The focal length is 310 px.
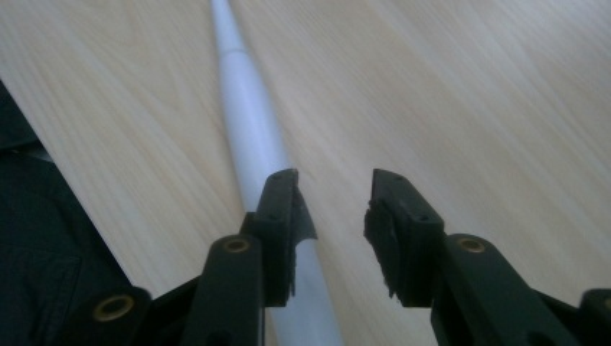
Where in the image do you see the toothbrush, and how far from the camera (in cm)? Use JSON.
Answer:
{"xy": [248, 108], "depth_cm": 15.1}

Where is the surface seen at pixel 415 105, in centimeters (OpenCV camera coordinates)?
(6.2, -3.8, 17.6)

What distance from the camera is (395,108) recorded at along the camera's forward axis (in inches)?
6.88

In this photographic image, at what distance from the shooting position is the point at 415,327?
14.7 centimetres

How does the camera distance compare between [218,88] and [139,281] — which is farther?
[218,88]

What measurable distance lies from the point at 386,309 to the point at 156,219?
0.118 meters

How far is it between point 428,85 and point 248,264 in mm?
159

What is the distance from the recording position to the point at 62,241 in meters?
0.193

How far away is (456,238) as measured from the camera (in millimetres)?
72

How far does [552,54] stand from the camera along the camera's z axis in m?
0.194

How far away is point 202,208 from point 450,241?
116 mm

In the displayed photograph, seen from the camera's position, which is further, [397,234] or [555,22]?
[555,22]

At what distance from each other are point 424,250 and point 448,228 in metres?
0.099

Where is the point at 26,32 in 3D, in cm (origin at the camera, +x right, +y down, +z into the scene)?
(-15.0, -7.6, 16.8)

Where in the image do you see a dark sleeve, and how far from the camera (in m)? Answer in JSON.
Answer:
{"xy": [28, 216], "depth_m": 0.193}

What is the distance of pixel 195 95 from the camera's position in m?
0.167

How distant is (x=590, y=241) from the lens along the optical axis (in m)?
0.165

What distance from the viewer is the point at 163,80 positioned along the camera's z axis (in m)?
0.167

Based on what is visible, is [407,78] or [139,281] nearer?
[139,281]
